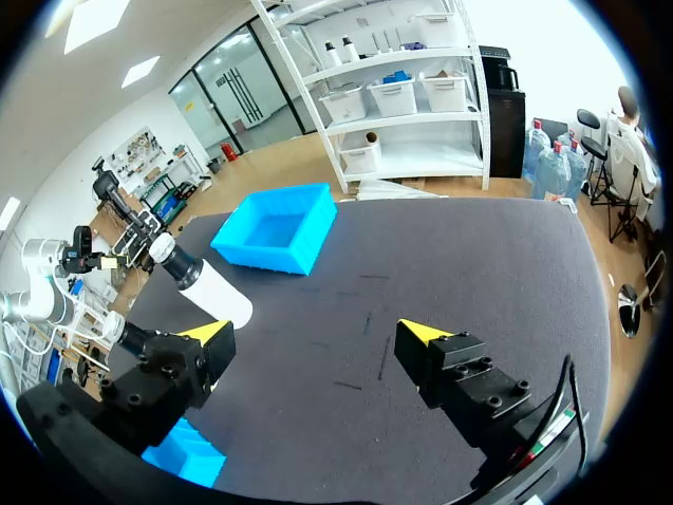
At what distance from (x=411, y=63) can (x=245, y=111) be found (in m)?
3.161

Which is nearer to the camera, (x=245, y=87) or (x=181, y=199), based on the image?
(x=245, y=87)

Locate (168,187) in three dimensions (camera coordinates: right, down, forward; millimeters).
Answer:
(-3134, -1207, 3192)

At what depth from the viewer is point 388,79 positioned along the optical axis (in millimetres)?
1131

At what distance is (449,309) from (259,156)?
12.653 feet

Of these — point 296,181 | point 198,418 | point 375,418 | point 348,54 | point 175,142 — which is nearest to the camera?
point 375,418

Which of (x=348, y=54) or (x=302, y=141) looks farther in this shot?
(x=302, y=141)

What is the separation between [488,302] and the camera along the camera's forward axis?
24.3 centimetres

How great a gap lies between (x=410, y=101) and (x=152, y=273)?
1.544 metres

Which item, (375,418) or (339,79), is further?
(339,79)

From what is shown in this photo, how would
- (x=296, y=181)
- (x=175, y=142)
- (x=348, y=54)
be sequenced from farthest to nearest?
1. (x=175, y=142)
2. (x=296, y=181)
3. (x=348, y=54)

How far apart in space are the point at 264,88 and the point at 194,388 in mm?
3928

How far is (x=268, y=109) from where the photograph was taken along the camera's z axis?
3058mm

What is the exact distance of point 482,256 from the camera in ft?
0.946

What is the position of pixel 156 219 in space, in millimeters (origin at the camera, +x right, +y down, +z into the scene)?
(-3001, -541, 2831)

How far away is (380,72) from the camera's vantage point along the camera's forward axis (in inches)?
49.13

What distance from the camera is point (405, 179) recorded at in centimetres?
157.9

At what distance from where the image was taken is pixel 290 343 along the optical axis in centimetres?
30.4

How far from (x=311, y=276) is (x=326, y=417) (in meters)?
0.228

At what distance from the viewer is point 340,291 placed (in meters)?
0.338

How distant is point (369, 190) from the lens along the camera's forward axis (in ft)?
5.139

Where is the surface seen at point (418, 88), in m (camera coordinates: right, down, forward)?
(0.553, -1.055, 1.086)

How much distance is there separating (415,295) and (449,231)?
129mm
